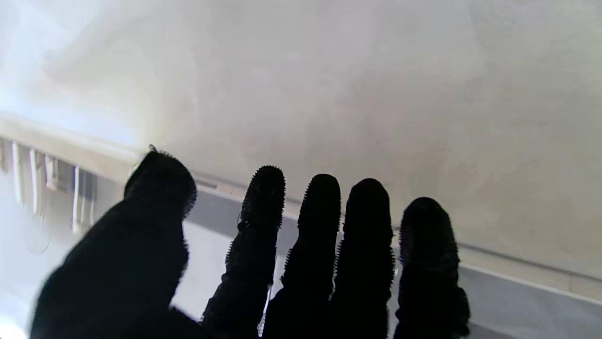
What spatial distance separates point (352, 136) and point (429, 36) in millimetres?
82

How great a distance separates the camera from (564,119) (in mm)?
151

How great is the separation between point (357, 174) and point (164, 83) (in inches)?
8.23

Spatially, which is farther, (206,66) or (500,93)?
(206,66)

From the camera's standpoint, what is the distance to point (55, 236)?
15.14 inches

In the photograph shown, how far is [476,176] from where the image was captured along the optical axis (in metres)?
0.176

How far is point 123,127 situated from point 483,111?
339mm

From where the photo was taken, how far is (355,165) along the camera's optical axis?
0.204 meters

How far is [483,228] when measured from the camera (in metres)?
0.181

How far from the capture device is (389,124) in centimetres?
19.1

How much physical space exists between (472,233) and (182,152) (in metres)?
0.267

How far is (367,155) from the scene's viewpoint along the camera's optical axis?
200mm

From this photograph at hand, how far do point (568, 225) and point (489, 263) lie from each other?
0.170 feet

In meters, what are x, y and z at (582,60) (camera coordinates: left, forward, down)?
(-0.165, 0.141, -0.069)

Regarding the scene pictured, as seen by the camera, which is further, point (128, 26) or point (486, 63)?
point (128, 26)

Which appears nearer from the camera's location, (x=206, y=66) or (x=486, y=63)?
(x=486, y=63)

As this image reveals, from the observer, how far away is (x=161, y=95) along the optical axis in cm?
26.2

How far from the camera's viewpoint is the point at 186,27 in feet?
0.770

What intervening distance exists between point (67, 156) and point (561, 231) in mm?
506

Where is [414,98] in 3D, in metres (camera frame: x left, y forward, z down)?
(-0.087, 0.181, -0.060)

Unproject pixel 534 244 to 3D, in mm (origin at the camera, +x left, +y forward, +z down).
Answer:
(-164, 171, 42)
